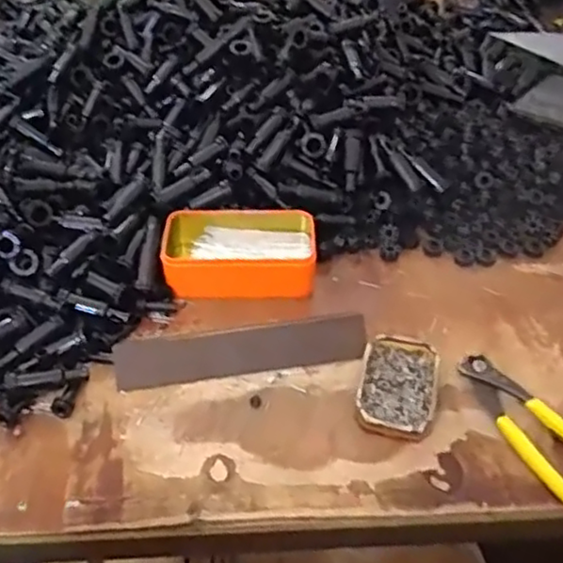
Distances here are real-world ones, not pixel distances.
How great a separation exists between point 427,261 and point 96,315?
0.324 m

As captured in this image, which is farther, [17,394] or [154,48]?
[154,48]

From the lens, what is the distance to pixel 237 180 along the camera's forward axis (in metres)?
0.676

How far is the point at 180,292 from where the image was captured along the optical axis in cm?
62.7

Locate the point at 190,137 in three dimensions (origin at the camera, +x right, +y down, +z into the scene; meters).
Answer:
(-0.102, -0.161, 0.731)

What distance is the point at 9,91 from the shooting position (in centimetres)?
75.0

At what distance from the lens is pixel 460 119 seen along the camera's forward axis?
28.87 inches

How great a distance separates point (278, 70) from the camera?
71.6 centimetres

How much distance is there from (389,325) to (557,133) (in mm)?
325

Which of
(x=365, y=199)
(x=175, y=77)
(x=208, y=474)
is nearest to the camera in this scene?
(x=208, y=474)

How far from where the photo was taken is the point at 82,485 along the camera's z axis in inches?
19.60

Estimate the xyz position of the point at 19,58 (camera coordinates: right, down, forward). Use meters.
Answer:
(-0.316, -0.269, 0.771)

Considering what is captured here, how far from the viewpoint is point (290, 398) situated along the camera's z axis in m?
0.555

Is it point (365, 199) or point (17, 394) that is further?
point (365, 199)

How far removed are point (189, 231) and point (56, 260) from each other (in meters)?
0.136

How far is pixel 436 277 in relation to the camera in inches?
25.34

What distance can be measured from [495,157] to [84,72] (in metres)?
0.484

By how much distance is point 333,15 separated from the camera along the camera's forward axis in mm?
792

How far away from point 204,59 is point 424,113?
25.9 centimetres

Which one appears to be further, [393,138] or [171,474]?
[393,138]

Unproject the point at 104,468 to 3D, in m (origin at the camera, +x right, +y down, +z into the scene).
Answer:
(-0.136, 0.143, 0.507)

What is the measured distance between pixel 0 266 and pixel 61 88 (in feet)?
0.897

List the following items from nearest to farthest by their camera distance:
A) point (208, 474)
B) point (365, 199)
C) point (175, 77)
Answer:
point (208, 474)
point (365, 199)
point (175, 77)
